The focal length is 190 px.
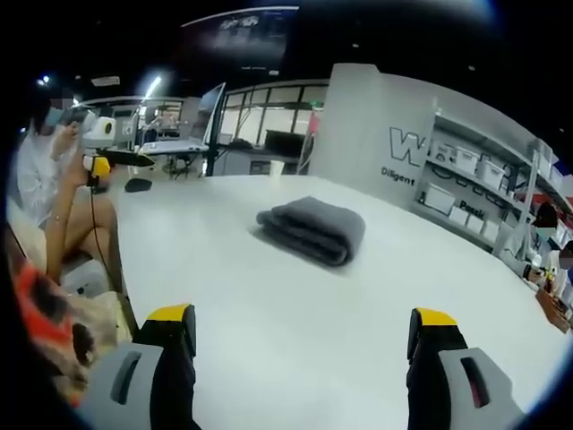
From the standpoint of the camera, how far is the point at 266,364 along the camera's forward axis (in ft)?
0.465

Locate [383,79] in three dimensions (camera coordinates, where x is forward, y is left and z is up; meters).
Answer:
(2.014, -1.297, 2.157)

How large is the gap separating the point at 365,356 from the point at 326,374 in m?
0.053

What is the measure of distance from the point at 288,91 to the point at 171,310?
4.531 metres

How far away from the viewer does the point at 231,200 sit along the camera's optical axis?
518mm

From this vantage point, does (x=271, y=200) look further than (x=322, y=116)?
No

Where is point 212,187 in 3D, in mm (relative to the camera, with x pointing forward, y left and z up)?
(591, 284, 121)

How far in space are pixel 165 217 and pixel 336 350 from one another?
0.402 metres

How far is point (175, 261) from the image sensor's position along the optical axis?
238 mm

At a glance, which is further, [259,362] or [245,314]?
[245,314]

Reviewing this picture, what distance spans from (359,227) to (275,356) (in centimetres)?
28.8

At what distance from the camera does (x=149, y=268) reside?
20.5 centimetres

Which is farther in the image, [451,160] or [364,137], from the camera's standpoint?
[364,137]

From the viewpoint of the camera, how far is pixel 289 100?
354.4 centimetres

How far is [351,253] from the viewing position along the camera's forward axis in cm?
29.8

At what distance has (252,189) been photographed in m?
0.669

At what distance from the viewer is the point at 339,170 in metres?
2.803

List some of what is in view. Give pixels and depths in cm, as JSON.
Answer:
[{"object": "dark mouse", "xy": [137, 185], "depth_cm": 42.2}]
